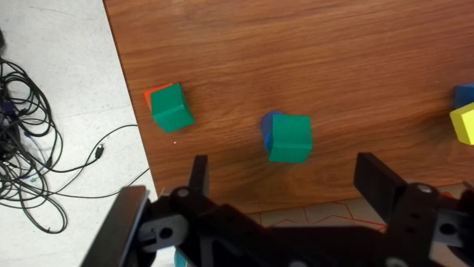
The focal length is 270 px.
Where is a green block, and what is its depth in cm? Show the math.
Location: (173, 118)
Opposite edges: (162, 89), (178, 129)
Span in pixels = sqrt((178 - 162)^2 + (129 - 89)^2) = 43 px
Actual span: about 4.1 cm
Depth = focal length * actual span / span in pixels = 270 * 4.1 / 43 = 25.7 cm
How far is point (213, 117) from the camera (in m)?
0.300
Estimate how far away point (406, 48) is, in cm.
27.0
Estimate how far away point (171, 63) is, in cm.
28.5
